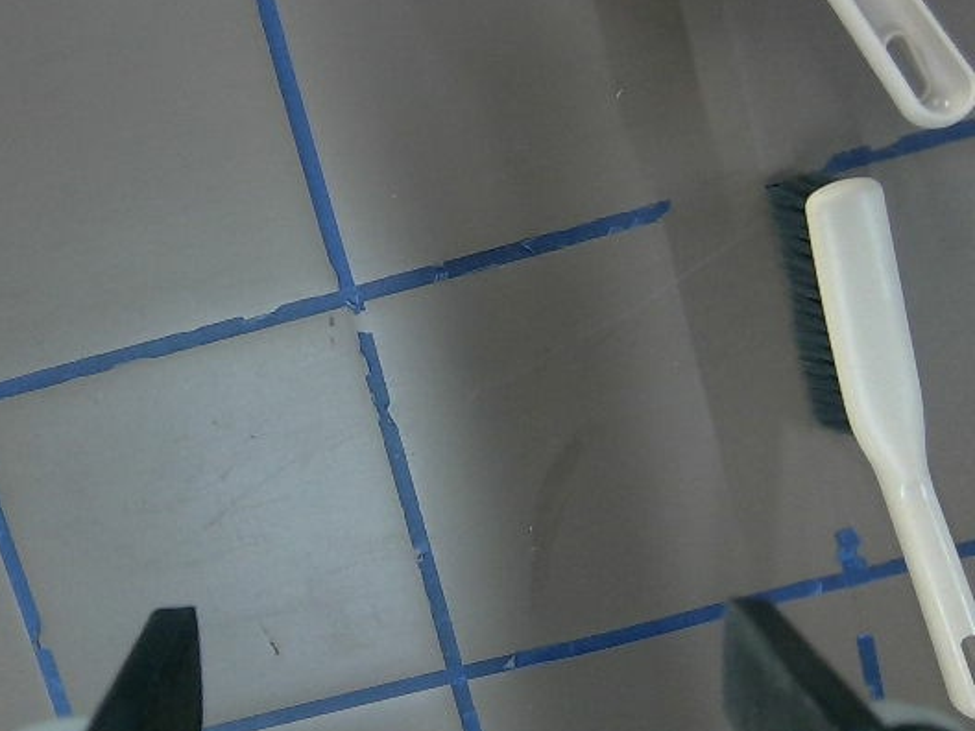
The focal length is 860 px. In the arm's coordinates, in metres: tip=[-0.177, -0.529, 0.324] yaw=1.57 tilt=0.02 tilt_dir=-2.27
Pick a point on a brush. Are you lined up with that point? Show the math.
Brush: pixel (833, 222)
Spot straight below the gripper: (426, 362)
Error right in the image ≈ 0.199 m
Error up in the image ≈ 0.074 m
Image right, in the arm's axes = (cos(yaw), sin(yaw)) = (cos(1.57), sin(1.57)) = (0.001, 1.000)
Image up, in the arm's axes = (-sin(yaw), cos(yaw)) = (-1.000, 0.001)
Move = error right * image right + error up * image up = 0.199 * (0.001, 1.000) + 0.074 * (-1.000, 0.001) = (-0.074, 0.199) m
Goal = tip + move = (-0.177, -0.529) + (-0.074, 0.199) = (-0.251, -0.330) m
Distance to move = sqrt((-0.074)^2 + 0.199^2) = 0.212 m
Lined up (within 0.02 m)? 0.212 >= 0.02, so no
